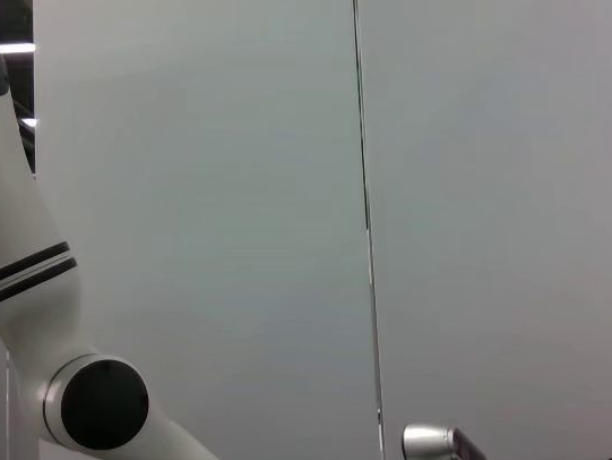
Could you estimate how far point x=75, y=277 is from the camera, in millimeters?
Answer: about 452 millimeters
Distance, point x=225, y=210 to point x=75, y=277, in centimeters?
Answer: about 32.9 centimeters
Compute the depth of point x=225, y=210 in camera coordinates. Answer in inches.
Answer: about 30.4 inches
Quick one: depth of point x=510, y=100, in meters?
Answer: about 0.782 meters
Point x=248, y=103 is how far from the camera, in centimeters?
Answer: about 78.3 centimeters
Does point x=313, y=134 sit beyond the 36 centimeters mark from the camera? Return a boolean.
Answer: true
